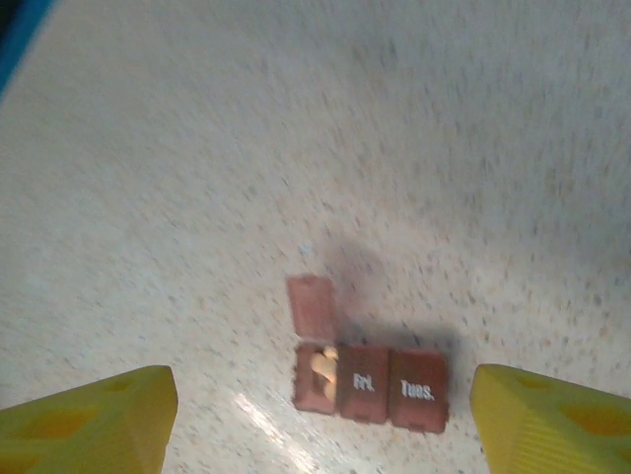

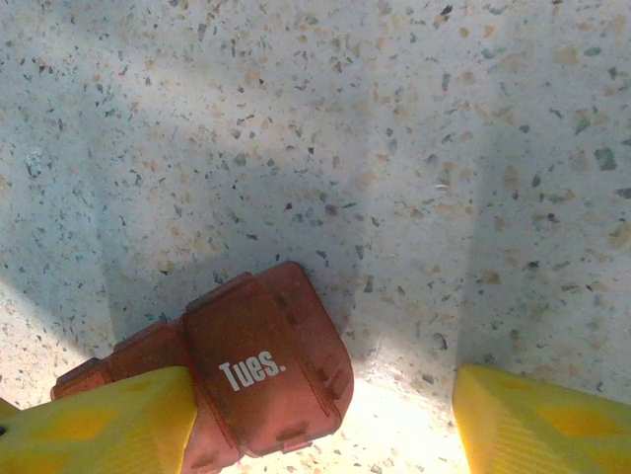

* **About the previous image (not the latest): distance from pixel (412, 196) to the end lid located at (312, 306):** 9 cm
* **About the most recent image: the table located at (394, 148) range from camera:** 9 cm
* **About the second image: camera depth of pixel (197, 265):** 12 cm
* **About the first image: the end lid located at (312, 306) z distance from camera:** 22 cm
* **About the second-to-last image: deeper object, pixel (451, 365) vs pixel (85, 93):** pixel (85, 93)
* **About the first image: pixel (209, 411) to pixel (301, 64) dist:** 26 cm
